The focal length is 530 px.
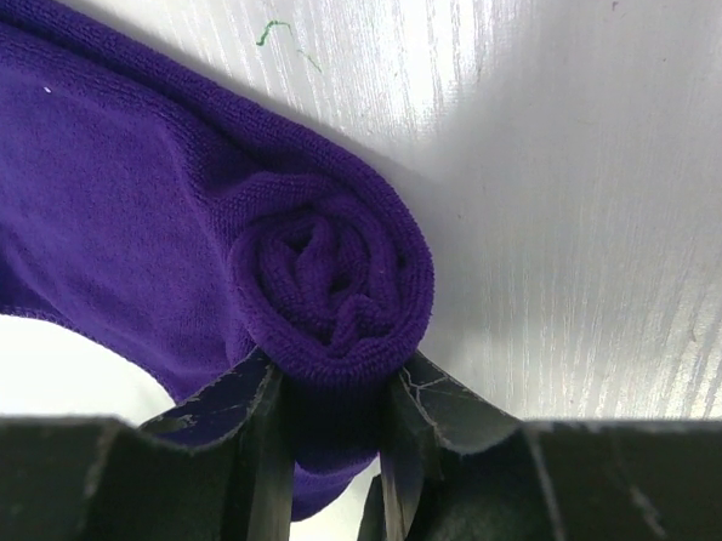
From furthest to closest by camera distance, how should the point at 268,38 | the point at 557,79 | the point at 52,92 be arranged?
1. the point at 52,92
2. the point at 268,38
3. the point at 557,79

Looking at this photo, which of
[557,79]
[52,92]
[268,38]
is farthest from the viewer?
[52,92]

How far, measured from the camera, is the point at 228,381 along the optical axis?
0.311 feet

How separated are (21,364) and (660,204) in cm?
38.2

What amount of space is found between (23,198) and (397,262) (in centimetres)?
15.1

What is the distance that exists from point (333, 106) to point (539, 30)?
0.049 m

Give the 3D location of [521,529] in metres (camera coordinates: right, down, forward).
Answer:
(0.012, 0.019, 0.039)

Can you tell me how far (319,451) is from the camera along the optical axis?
12.5cm

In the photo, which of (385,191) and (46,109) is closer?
(385,191)

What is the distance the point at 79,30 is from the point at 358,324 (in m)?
0.111

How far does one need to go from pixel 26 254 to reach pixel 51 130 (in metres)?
0.080

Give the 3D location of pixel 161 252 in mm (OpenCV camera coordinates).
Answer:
(-68, -6, 175)

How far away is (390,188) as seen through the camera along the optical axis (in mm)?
131

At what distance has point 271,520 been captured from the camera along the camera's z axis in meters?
0.087

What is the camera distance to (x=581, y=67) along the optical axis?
0.100 m

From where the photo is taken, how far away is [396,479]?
0.306 feet

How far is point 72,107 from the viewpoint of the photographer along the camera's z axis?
5.89 inches

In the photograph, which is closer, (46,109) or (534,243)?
(534,243)

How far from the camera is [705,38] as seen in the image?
0.294ft

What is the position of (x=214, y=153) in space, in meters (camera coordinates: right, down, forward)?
(-0.039, -0.031, 0.137)

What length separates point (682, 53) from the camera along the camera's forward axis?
0.092 metres

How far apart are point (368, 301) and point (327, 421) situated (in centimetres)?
2.9

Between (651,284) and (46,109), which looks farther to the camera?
(46,109)
